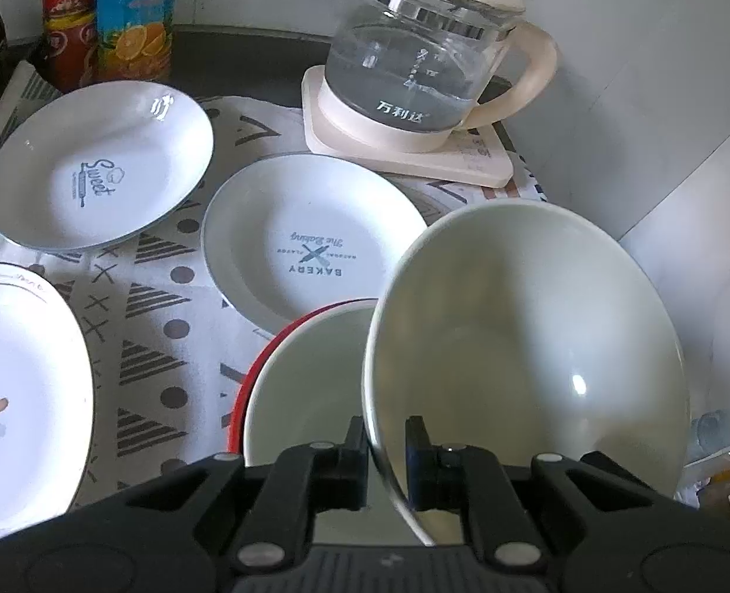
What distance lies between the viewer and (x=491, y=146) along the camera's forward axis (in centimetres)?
45.3

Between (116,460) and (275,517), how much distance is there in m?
0.20

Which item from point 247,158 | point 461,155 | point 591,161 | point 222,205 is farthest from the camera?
point 591,161

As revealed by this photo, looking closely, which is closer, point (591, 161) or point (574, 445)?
point (574, 445)

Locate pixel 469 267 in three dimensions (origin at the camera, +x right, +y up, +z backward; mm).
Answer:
(43, 12, -177)

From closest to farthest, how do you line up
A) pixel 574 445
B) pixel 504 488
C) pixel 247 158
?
pixel 504 488
pixel 574 445
pixel 247 158

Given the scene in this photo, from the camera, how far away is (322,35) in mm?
444

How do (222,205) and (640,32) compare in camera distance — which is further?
(640,32)

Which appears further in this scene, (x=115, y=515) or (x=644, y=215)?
(x=644, y=215)

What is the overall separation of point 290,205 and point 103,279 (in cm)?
15.6

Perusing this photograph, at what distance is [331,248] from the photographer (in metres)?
0.34

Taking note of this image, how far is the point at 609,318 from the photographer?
0.589 ft

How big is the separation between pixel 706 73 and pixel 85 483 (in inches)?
35.73

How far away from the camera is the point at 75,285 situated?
0.852 feet

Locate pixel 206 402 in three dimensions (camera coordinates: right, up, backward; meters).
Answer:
(-0.095, -0.062, -0.249)

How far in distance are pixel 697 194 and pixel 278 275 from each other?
872 mm

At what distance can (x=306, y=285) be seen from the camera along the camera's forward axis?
0.31 m

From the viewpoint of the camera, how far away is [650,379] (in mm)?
165

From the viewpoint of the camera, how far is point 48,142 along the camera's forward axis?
0.993 feet

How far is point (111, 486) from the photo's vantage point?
7.95 inches

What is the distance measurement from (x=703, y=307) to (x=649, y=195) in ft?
0.85

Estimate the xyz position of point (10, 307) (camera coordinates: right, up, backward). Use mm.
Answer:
(-240, -3, -228)

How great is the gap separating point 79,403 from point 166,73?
1.110 feet
